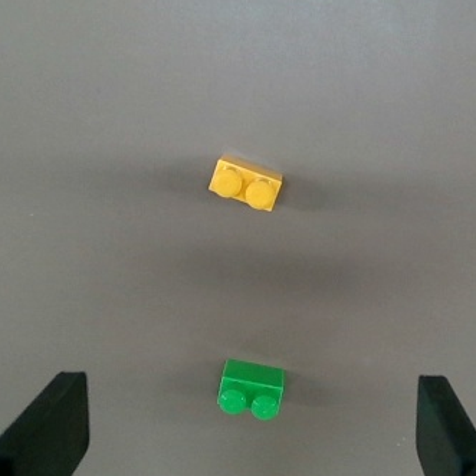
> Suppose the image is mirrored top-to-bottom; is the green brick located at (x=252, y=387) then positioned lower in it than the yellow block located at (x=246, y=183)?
No
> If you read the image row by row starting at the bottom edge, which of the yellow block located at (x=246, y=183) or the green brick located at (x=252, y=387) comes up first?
The green brick
